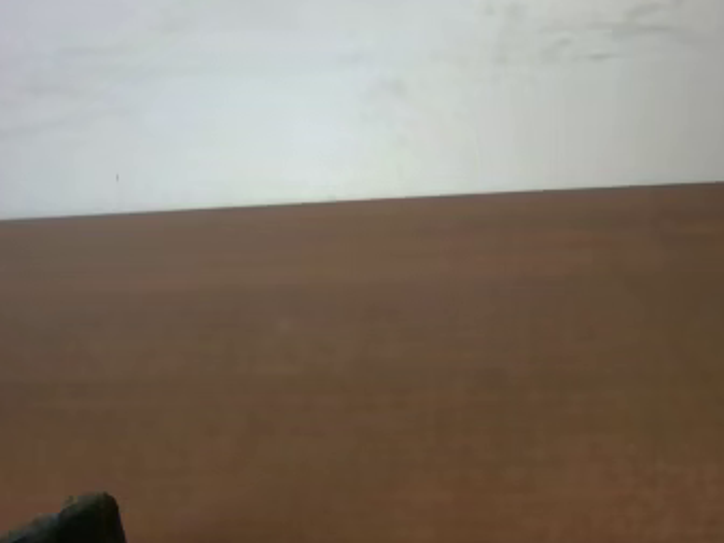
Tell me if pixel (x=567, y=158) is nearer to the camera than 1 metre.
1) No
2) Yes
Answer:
2
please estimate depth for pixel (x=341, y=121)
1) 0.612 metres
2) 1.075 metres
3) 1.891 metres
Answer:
1
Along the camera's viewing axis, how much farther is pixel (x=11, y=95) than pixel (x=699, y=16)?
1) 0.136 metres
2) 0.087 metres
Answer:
1
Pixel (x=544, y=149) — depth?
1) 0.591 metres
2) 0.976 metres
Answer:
1
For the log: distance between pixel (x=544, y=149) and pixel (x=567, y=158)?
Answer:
0.023 metres
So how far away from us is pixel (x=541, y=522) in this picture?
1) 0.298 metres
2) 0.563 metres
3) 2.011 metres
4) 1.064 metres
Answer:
1
